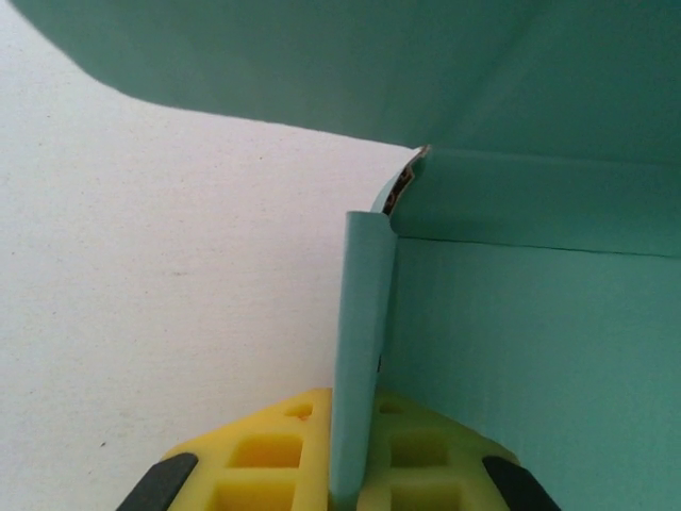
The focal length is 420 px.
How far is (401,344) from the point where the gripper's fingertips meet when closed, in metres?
0.021

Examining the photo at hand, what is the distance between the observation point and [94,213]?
0.345 ft

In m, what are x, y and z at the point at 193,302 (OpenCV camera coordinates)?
(-0.036, 0.012, 0.104)

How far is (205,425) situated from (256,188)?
60 millimetres

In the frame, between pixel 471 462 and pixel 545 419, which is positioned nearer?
pixel 471 462

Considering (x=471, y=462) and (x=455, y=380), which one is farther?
(x=455, y=380)

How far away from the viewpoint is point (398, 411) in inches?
3.12

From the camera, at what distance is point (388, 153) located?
0.109 metres

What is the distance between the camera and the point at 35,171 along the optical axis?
0.347ft

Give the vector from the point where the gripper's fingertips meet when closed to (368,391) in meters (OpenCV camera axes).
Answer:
(0.002, -0.016, -0.036)

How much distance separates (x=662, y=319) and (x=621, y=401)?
2.3 cm

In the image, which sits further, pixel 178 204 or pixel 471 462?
pixel 178 204

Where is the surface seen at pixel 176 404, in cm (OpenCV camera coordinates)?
(-3.9, 3.6, 10.2)

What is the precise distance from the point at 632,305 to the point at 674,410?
2.8 cm

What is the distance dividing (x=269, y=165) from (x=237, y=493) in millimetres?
75

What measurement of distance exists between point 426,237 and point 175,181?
6.5 centimetres

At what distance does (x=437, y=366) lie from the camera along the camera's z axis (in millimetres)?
103

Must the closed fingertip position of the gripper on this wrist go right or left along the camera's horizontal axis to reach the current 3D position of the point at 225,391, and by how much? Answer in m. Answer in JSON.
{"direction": "left", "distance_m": 0.029}

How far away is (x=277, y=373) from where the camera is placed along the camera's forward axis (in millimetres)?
103

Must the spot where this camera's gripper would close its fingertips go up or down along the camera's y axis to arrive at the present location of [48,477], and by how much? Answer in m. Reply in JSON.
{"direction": "down", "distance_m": 0.019}

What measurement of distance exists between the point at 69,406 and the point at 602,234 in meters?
0.139

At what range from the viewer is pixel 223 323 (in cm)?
10.4

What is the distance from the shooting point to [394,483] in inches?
2.28

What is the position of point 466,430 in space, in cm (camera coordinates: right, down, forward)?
(2.2, 3.0, 7.1)

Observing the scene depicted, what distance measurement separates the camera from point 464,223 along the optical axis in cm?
10.3
